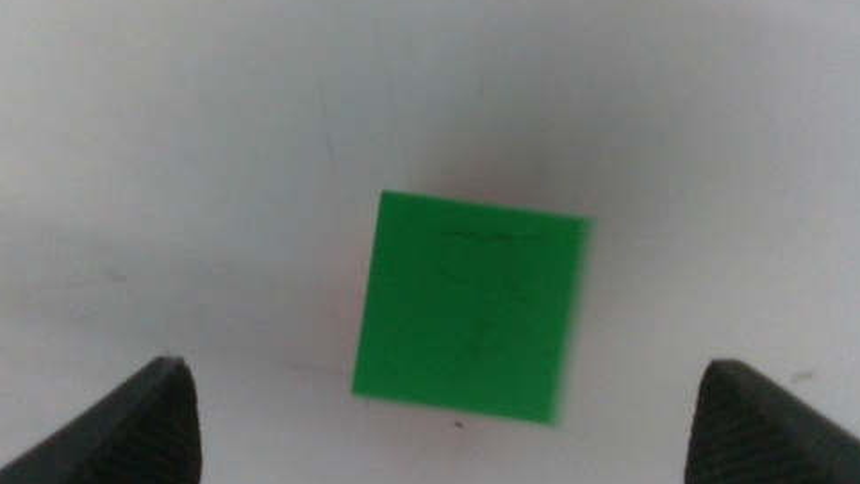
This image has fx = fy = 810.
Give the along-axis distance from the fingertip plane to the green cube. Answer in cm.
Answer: Counting only the direction the gripper points, the green cube is ahead of the jaw tips by 7.3 centimetres.
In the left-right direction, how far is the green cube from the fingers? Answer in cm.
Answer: For the fingers to line up with the green cube, the hand should shift 1.0 centimetres to the right.
